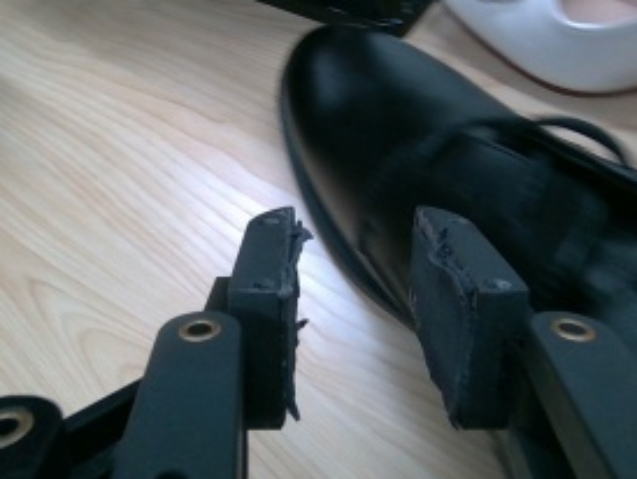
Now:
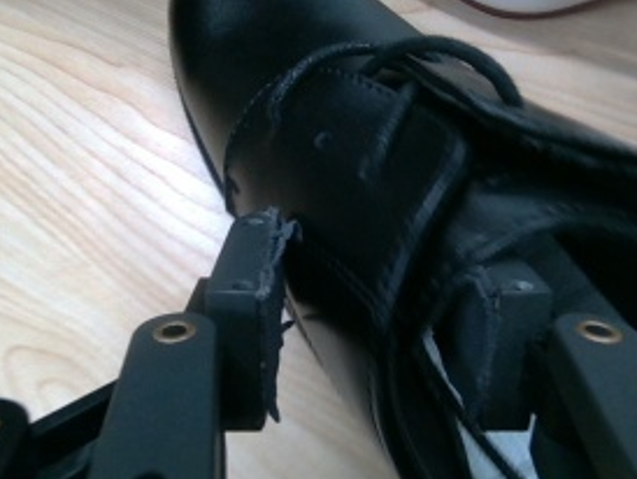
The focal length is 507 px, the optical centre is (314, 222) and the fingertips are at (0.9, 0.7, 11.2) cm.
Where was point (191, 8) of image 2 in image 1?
[305, 77]
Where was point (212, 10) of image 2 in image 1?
[327, 80]
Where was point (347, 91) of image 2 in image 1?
[486, 155]
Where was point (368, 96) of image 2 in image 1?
[507, 159]
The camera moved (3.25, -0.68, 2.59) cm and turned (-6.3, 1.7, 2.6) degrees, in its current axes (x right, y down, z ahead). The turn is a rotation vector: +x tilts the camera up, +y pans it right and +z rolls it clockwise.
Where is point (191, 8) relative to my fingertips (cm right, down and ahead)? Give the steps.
In image 1: (305, 77)
Lens distortion: small
Without the rotation = (305, 77) rotated by (6.3, -1.7, -2.6) degrees = (281, 15)
Disparity in x = 281 − 191 = 90 px
Pixels from centre = 281 − 314 = -33 px
Depth = (focal length × move right − pixels from centre × move ahead) ÷ disparity = (507 × 3.25 − (-33) × 2.59) ÷ 90 = (1647.75 − (-85.47)) ÷ 90 = 1733.22 ÷ 90 = 19.3 cm
Right of the camera = (x − centre x) × depth ÷ focal length = (191 − 314) × 19.3 ÷ 507 = -4.7 cm
Down from the camera = (y − centre y) × depth ÷ focal length = (8 − 222) × 19.3 ÷ 507 = -8.1 cm
From the fingertips = (right, down, depth) − fingertips = (-4.7, -8.1, 19.3) − (0.9, 0.7, 11.2) = (-5.6, -8.8, 8.1) cm
Between the fingers? no
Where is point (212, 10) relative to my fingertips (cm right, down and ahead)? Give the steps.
In image 1: (327, 80)
Lens distortion: small
Without the rotation = (327, 80) rotated by (6.3, -1.7, -2.6) degrees = (304, 18)
Disparity in x = 304 − 212 = 92 px
Pixels from centre = 304 − 314 = -10 px
Depth = (focal length × move right − pixels from centre × move ahead) ÷ disparity = (507 × 3.25 − (-10) × 2.59) ÷ 92 = (1647.75 − (-25.9)) ÷ 92 = 1673.65 ÷ 92 = 18.2 cm
Right of the camera = (x − centre x) × depth ÷ focal length = (212 − 314) × 18.2 ÷ 507 = -3.7 cm
Down from the camera = (y − centre y) × depth ÷ focal length = (10 − 222) × 18.2 ÷ 507 = -7.6 cm
From the fingertips = (right, down, depth) − fingertips = (-3.7, -7.6, 18.2) − (0.9, 0.7, 11.2) = (-4.6, -8.3, 7.0) cm
Between the fingers? no
